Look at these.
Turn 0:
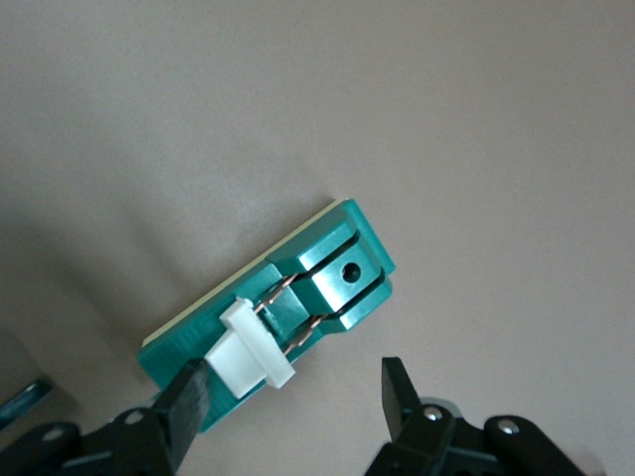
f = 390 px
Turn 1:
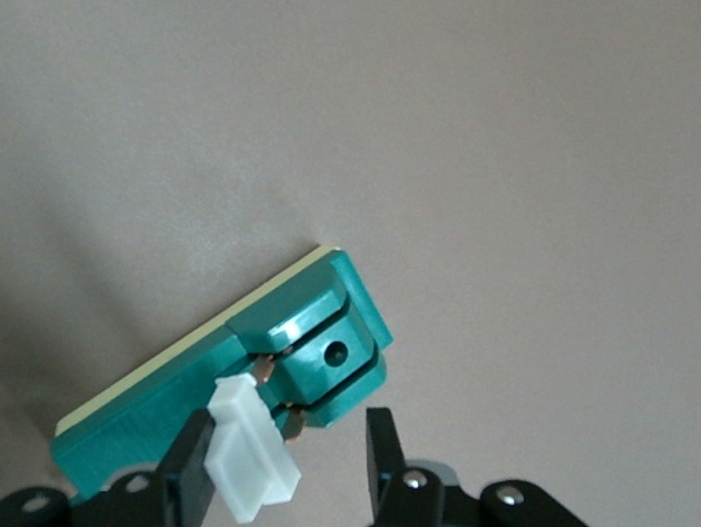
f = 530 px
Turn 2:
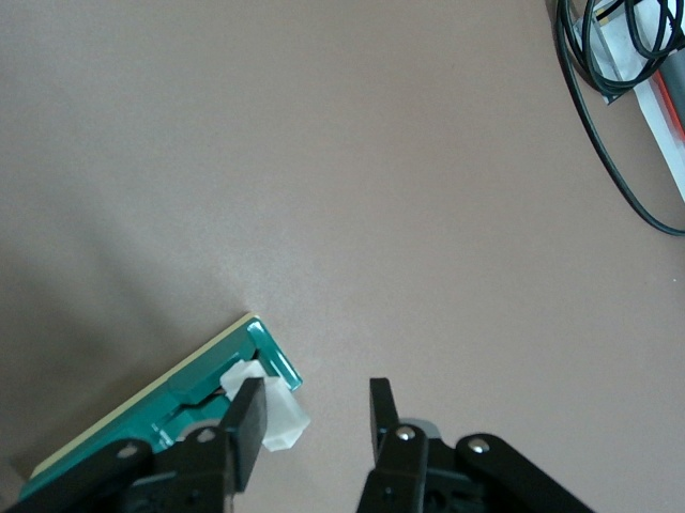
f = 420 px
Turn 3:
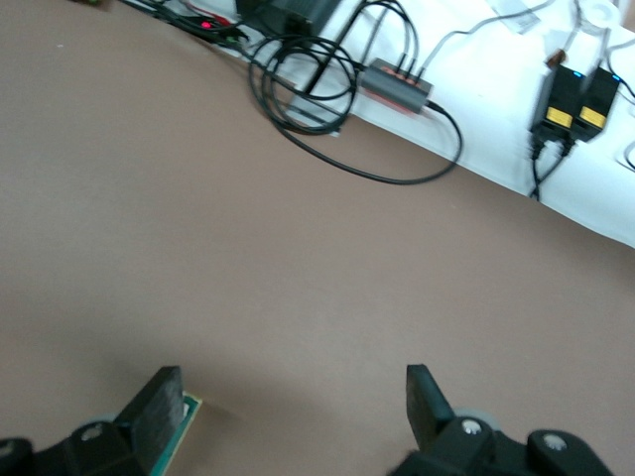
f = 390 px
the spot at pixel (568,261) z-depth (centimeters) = 49.6
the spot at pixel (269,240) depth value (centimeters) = 46.4
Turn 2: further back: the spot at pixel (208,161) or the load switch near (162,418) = spot at pixel (208,161)
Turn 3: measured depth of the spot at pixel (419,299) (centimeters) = 46.2
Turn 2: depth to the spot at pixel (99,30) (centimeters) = 21.1
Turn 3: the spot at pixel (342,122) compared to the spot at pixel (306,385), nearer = spot at pixel (306,385)
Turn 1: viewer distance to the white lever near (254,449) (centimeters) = 14.7
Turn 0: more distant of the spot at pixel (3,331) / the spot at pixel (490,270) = spot at pixel (490,270)
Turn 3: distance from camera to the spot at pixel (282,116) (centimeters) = 50.7
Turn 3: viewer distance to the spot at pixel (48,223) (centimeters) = 44.4
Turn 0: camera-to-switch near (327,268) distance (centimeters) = 15.8
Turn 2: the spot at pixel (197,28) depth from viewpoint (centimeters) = 23.0
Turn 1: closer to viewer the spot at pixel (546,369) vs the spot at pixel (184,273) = spot at pixel (184,273)
